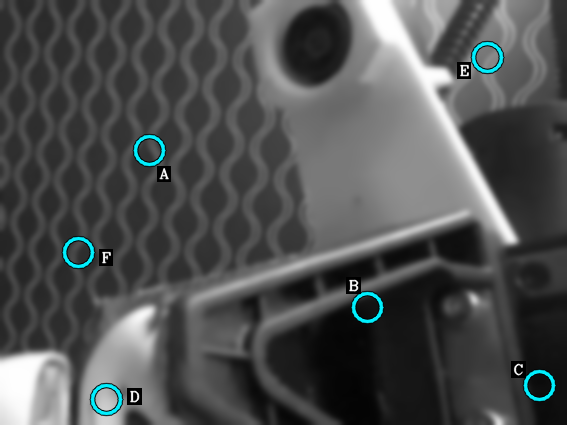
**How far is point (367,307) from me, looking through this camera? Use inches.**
It's about 4.7 inches away.

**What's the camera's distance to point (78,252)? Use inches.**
I'd say 33.1 inches.

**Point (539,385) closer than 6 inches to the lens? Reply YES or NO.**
YES

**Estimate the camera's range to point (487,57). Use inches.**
Somewhere near 31.9 inches.

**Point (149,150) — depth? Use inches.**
Somewhere near 32.6 inches.

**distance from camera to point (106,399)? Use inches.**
About 2.8 inches.

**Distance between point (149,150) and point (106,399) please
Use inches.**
I get 31.1 inches.

